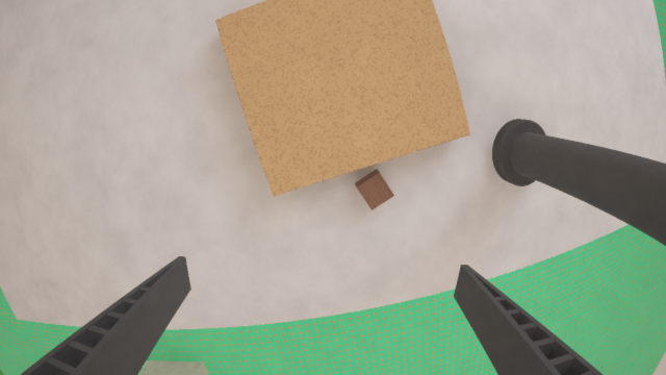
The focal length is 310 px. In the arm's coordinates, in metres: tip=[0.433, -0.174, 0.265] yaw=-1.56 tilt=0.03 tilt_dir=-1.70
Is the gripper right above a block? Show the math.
Block: pixel (374, 190)
Going straight down, the gripper lands at: (319, 164)
Offset right in the image ≈ 0.063 m
Offset up in the image ≈ -0.030 m
Image right, in the arm's axes = (cos(yaw), sin(yaw)) = (cos(-1.56), sin(-1.56)) = (0.011, -1.000)
Image up, in the arm's axes = (-sin(yaw), cos(yaw)) = (1.000, 0.011)
Move = offset right · image right + offset up · image up = 0.063 · (0.011, -1.000) + (-0.030) · (1.000, 0.011) = (-0.029, -0.063) m
New position = tip + move = (0.433, -0.174) + (-0.029, -0.063) = (0.404, -0.237) m
Length of the move = √((-0.029)² + (-0.063)²) = 0.069 m
Lined up (within 0.02 m)? 0.069 ≥ 0.02, so no
